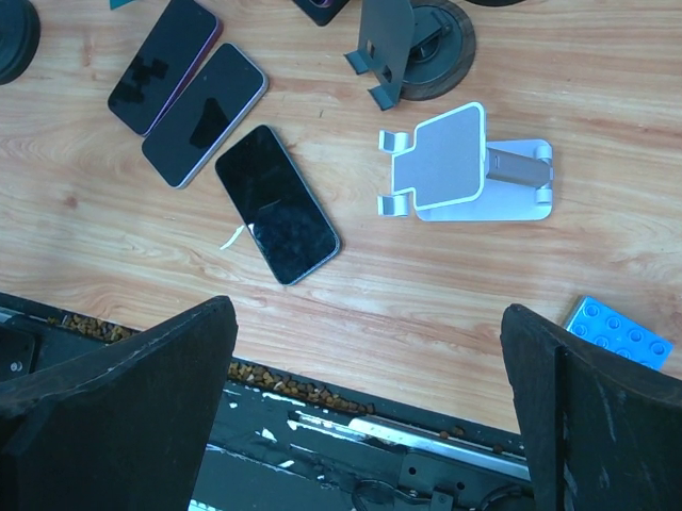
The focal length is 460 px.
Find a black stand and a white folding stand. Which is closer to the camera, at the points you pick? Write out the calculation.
Black stand: at (416, 80), depth ≈ 39.4 cm
White folding stand: at (474, 180), depth ≈ 29.0 cm
Depths: 29.0 < 39.4
Answer: white folding stand
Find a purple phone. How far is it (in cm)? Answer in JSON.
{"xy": [187, 31], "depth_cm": 46.5}
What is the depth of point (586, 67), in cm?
37.1
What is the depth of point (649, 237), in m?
0.35
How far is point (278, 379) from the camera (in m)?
0.44
